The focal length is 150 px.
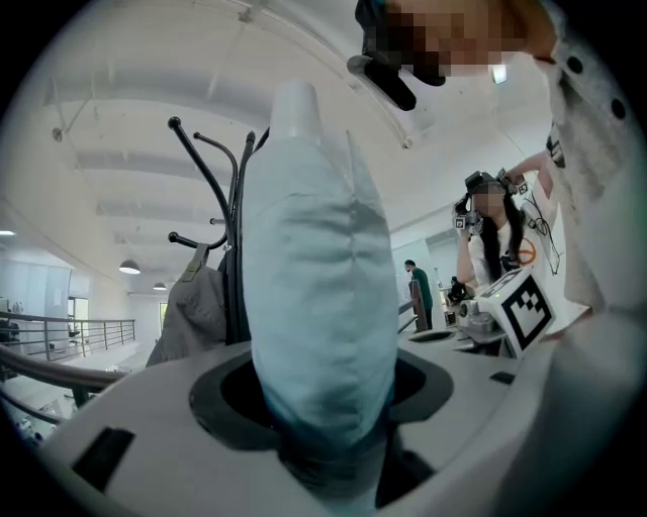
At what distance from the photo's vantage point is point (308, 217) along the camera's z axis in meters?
0.062

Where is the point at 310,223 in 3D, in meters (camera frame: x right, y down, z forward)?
(-0.005, -0.015, 0.062)

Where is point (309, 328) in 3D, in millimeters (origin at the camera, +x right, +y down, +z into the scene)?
(-5, 28, 58)

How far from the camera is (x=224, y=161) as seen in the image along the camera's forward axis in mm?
2293

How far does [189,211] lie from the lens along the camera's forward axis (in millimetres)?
2953

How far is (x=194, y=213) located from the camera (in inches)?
120.40

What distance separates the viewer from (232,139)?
193.3 cm

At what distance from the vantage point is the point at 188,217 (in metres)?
3.079

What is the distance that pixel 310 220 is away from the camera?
0.062 metres

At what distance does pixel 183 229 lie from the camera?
3.285 metres

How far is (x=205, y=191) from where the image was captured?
270.2cm
